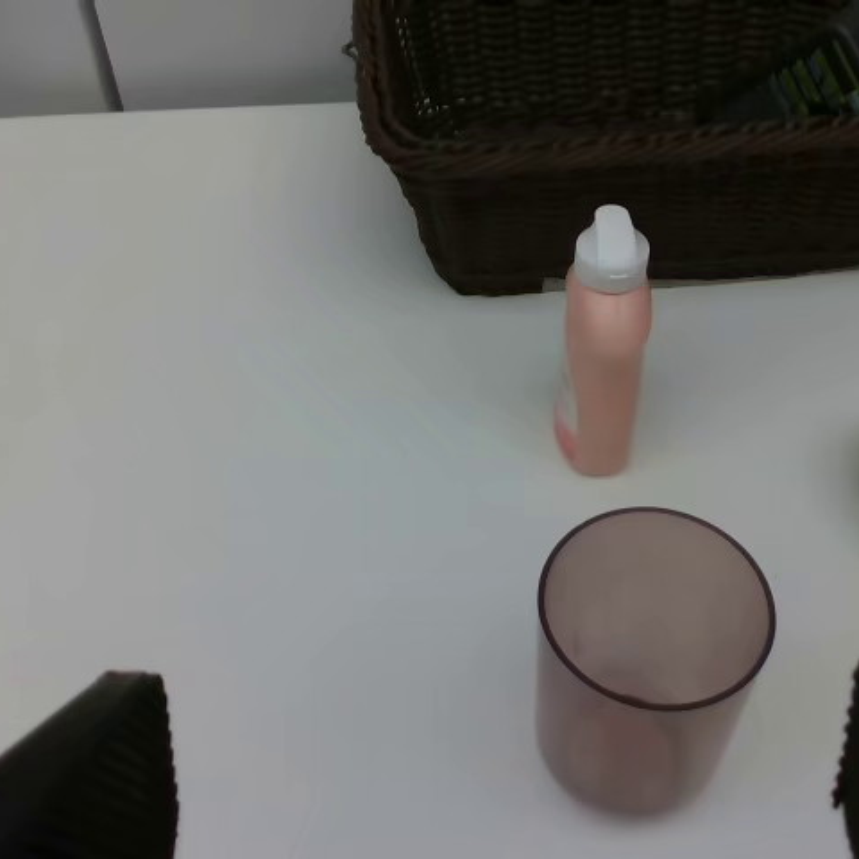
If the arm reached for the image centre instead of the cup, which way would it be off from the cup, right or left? Left
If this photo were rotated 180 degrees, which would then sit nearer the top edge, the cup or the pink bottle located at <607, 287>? The cup
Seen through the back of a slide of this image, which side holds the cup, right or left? Left
